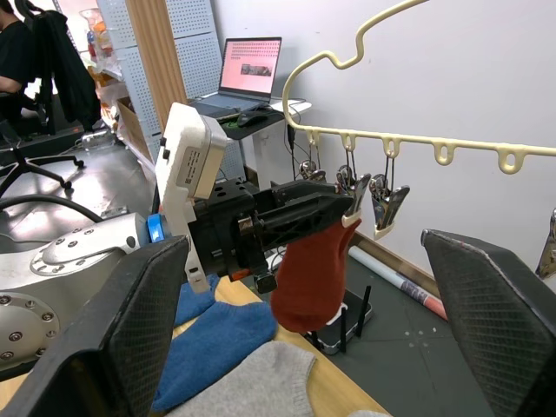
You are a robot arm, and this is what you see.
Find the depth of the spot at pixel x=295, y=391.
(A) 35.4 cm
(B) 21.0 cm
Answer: (A)
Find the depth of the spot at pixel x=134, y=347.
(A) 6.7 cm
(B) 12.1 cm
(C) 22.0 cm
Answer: (A)
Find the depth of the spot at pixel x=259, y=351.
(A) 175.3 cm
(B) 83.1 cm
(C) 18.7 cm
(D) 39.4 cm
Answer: (D)
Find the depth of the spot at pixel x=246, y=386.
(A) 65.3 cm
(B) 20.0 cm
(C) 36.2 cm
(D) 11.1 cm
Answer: (C)
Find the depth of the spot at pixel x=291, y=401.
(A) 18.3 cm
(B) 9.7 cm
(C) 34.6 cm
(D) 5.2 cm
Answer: (C)
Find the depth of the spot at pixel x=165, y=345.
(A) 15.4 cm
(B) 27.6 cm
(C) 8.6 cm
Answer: (C)
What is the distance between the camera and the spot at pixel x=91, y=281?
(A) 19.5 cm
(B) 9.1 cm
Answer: (A)
